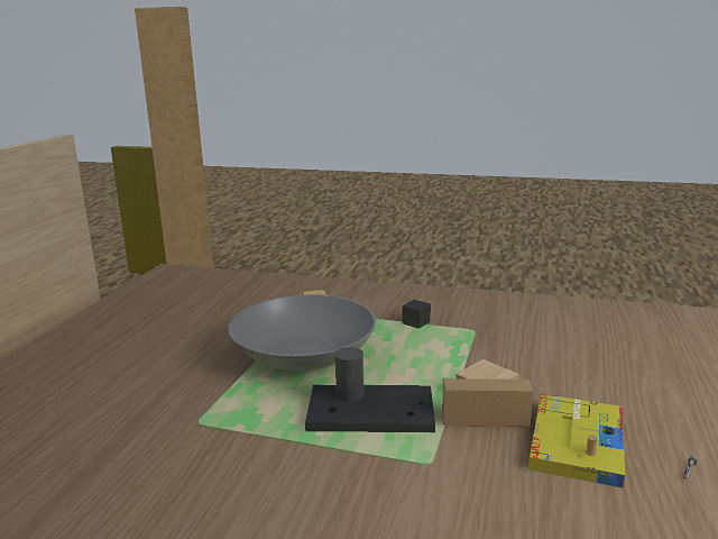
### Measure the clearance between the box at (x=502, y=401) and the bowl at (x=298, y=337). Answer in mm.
116

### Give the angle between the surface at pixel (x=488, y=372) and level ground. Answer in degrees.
0

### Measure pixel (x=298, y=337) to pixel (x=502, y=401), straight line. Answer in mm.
297

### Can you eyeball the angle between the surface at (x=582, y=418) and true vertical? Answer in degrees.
90

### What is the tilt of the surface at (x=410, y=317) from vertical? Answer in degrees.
0

